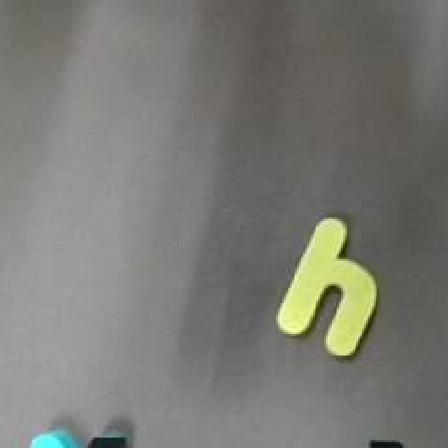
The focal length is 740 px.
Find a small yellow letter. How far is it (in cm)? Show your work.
Location: (321, 269)
Endpoints: (298, 271), (375, 305)
Span in pixels = sqrt((375 - 298)^2 + (305 - 271)^2) = 84 px
Real span: about 2.3 cm
Distance from the camera = focal length * real span / span in pixels = 740 * 2.3 / 84 = 20.3 cm
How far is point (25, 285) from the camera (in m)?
0.218
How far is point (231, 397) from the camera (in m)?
0.206
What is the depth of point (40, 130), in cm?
22.6
